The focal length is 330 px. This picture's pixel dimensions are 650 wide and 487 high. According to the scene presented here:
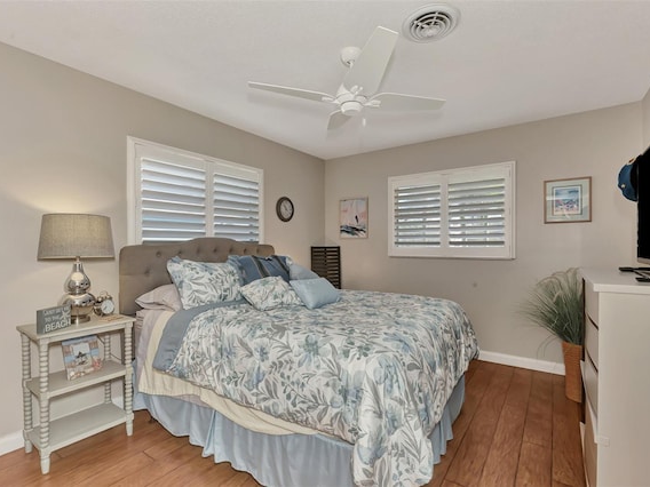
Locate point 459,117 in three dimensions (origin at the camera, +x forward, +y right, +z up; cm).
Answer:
(317, 130, 122)

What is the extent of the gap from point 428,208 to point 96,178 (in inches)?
127

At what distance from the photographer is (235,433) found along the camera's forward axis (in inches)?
74.3

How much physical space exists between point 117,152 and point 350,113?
1862 millimetres

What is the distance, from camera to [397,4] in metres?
1.67

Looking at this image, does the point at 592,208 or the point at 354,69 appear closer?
the point at 354,69

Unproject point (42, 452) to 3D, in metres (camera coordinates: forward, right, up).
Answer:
(1.91, -1.56, -1.16)

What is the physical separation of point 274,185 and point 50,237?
7.62 feet

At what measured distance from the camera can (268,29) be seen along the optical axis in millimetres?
1902

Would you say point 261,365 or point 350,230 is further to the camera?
point 350,230

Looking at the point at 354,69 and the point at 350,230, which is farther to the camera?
the point at 350,230

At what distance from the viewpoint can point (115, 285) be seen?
2602 mm

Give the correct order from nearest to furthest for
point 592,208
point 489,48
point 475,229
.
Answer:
point 489,48 < point 592,208 < point 475,229

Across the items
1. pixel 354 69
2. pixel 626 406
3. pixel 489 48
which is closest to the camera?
pixel 626 406

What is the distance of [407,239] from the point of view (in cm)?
409

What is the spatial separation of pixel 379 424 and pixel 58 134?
2.70m

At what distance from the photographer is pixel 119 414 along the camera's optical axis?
226cm

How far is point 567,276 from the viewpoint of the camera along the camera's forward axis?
310cm

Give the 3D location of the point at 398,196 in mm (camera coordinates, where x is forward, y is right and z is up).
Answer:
(4157, 933, 596)

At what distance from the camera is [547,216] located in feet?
10.5

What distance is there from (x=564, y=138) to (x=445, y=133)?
44.0 inches

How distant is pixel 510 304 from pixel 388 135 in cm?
225

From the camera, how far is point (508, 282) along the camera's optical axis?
11.2 feet
